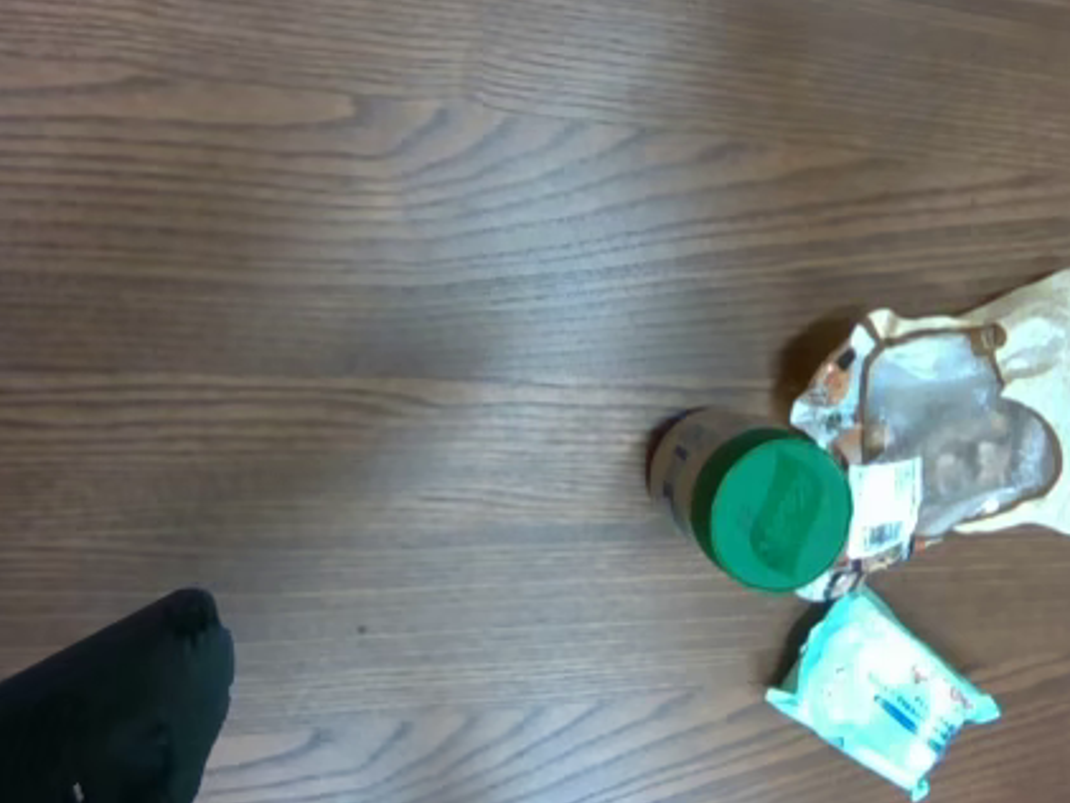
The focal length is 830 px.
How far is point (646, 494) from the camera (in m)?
0.410
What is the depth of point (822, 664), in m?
0.428
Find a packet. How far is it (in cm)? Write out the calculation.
Pixel: (885, 702)
Edge pixels: (838, 747), (926, 648)
Apparent size = √((926 - 838)² + (747 - 648)²) = 132 px
Actual size ≈ 7.0 cm
Distance from the camera = focal length × actual size / apparent size = 830 × 7.0 / 132 = 44.0 cm
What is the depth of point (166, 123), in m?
0.336
